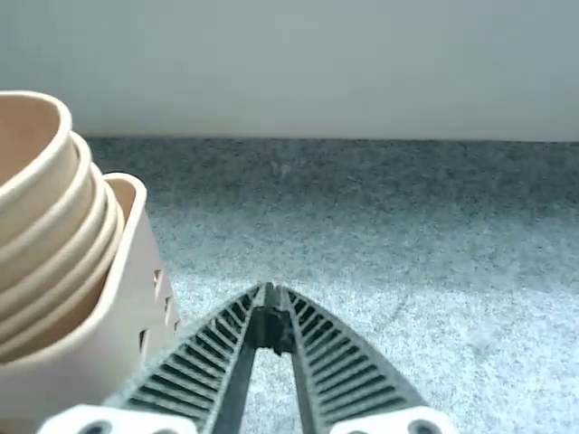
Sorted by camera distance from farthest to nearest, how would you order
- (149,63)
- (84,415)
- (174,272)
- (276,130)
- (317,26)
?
(276,130), (149,63), (317,26), (174,272), (84,415)

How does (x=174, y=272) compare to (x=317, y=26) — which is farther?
(x=317, y=26)

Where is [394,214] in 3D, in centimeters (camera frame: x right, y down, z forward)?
(7.8, -0.2, 33.9)

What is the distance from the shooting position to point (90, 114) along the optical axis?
0.43 meters

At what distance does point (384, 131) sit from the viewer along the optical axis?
407 millimetres

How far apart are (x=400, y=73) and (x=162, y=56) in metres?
0.22

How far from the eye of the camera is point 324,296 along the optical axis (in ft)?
0.95

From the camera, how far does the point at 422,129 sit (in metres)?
0.40

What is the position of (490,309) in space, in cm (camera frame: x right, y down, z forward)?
(12.7, 6.2, 27.4)

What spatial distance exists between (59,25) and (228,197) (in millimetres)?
216

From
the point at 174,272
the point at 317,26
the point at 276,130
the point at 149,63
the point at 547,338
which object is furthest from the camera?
the point at 276,130

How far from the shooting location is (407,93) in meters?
0.38

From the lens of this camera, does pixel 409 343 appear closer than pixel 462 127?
Yes

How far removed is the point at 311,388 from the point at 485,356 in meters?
0.20

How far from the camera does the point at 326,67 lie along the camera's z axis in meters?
0.37

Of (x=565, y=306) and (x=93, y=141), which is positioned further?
(x=93, y=141)

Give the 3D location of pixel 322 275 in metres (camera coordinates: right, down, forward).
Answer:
(0.016, 0.043, 0.304)

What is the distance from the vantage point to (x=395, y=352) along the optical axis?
258 millimetres

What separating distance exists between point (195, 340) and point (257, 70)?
1.052 feet

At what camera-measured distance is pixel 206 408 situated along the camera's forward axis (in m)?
0.08

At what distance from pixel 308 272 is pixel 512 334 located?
0.14 metres

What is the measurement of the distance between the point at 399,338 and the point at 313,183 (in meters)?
0.16

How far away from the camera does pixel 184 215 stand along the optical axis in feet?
1.17
